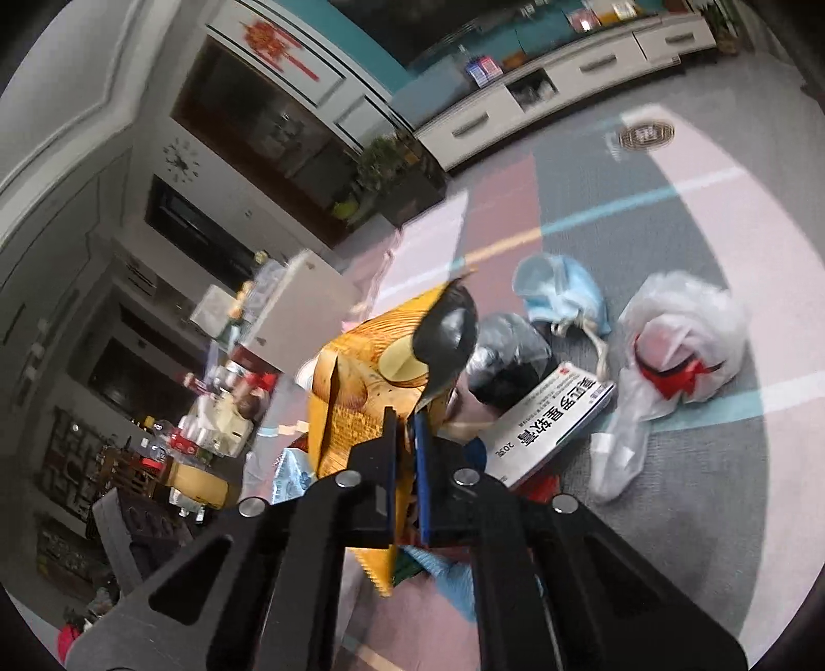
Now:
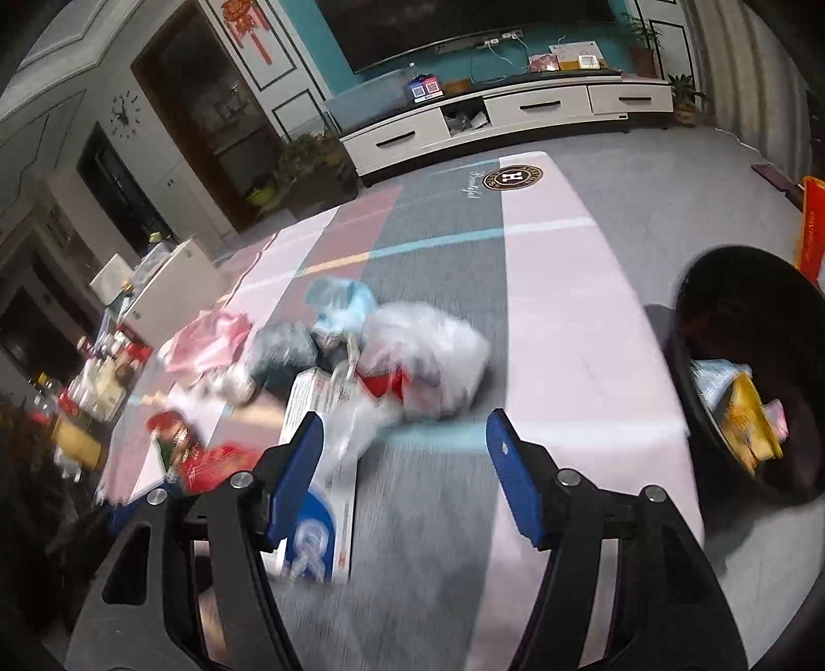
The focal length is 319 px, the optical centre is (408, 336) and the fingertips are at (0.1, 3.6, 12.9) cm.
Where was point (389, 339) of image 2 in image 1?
[678, 321]
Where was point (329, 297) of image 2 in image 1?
[542, 279]
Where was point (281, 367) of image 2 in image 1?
[511, 369]
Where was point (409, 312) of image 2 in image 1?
[675, 286]
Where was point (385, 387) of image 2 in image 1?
[683, 378]
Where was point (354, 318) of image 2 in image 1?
[585, 299]
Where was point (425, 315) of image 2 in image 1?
[692, 287]
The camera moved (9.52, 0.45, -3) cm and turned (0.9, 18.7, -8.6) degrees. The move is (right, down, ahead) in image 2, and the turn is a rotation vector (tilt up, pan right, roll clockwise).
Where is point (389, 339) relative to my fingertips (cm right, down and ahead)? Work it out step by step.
In image 1: (678, 321)
Lens distortion: too large to triangulate
Depth by eye: about 17.2 cm
Right of the camera = (x - centre x) * depth / focal length = (389 - 408) * 17.2 / 319 = -1.0 cm
Down from the camera = (y - centre y) * depth / focal length = (339 - 336) * 17.2 / 319 = 0.2 cm
From the fingertips = (right, down, depth) - fingertips = (-1.0, 0.2, 17.2) - (0.1, 3.6, 12.9) = (-1.1, -3.4, 4.3) cm
If I closed now, would that point be between the fingertips? no
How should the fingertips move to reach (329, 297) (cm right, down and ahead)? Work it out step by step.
In image 1: (542, 279)
Lens distortion: too large to triangulate
Depth by eye: about 25.6 cm
Right of the camera: about -6.5 cm
Down from the camera: about -3.2 cm
From the fingertips = (right, down, depth) - fingertips = (-6.5, -3.2, 25.6) - (0.1, 3.6, 12.9) = (-6.6, -6.8, 12.7) cm
If I closed now, would that point be between the fingertips? no
